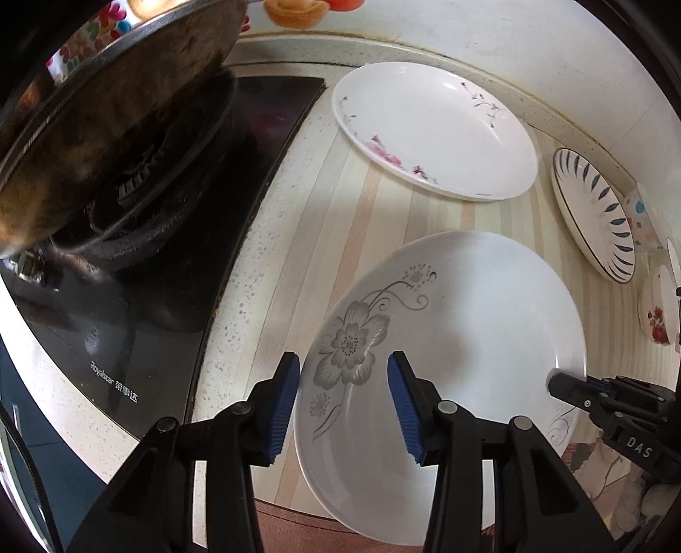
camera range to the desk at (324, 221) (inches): 8
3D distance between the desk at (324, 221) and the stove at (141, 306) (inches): 7
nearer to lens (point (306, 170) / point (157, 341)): point (157, 341)
